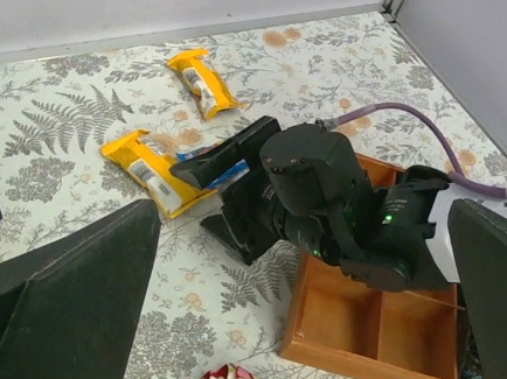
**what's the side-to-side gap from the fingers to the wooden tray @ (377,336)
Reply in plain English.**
To be in line with the wooden tray @ (377,336), the fingertips should slide 6.9 cm to the right.

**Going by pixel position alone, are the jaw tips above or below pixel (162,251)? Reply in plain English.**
The jaw tips appear above pixel (162,251) in the image.

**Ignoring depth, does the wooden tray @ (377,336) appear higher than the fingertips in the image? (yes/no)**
No.

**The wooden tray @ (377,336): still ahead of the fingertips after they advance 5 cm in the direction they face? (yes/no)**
yes

